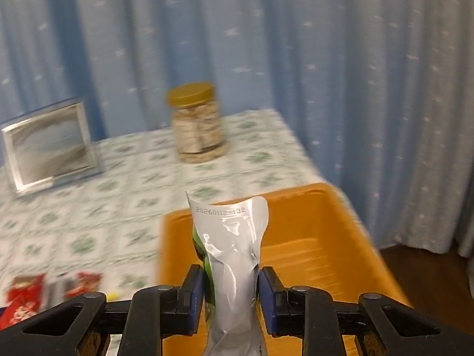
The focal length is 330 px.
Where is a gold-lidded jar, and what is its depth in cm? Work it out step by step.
Location: (199, 134)
Edges: (172, 127), (220, 117)
Size in the image = sqrt((220 - 172)**2 + (127 - 117)**2) = 49 px
Physical size ~ 9.5 cm
Distance = focal length * physical size / size in the image = 330 * 9.5 / 49 = 64.0 cm
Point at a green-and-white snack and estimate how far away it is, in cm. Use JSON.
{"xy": [228, 233], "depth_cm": 13.9}
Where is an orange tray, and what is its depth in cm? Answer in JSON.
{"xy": [313, 243], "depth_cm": 41.6}
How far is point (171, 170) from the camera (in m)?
0.637
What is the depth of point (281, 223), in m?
0.414
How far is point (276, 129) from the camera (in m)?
0.729
